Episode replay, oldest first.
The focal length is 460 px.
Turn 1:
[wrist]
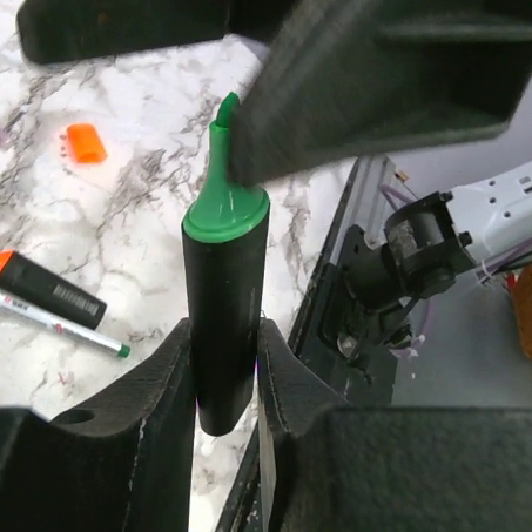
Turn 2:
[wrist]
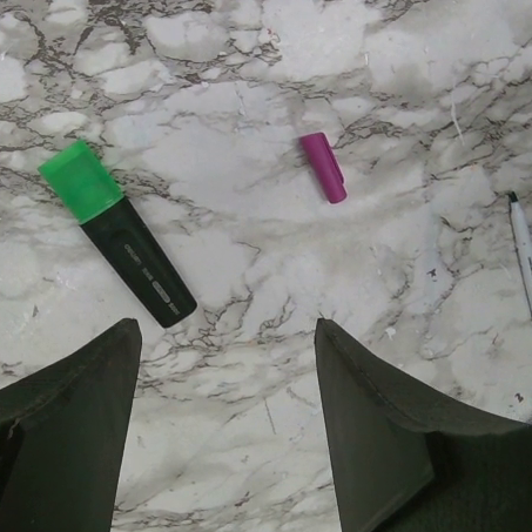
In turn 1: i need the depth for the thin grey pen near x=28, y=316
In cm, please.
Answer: About 30.3 cm
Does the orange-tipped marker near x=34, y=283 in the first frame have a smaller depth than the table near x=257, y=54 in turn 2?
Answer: No
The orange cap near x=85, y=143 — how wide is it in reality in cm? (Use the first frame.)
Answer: About 2.8 cm
